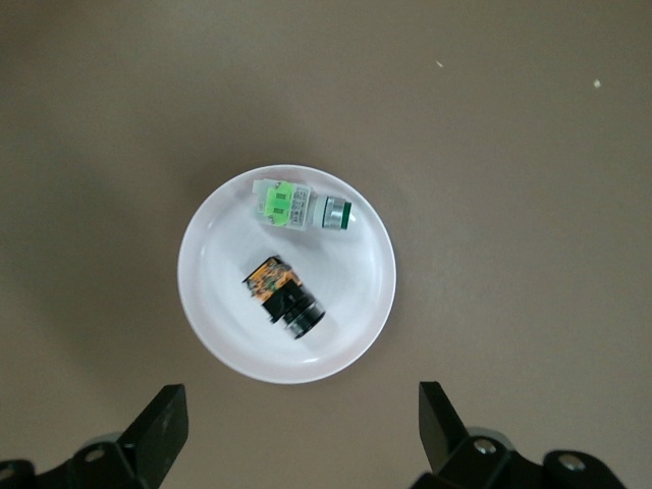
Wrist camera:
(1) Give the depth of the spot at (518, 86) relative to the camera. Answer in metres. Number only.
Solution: 0.326
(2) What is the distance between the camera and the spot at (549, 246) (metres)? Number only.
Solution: 0.333
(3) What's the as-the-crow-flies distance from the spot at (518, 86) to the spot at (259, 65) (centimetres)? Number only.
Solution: 21.9
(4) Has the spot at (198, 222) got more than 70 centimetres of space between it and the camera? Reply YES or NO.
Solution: NO
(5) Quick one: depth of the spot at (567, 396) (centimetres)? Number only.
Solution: 34.0
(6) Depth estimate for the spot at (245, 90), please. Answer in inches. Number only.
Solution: 13.4
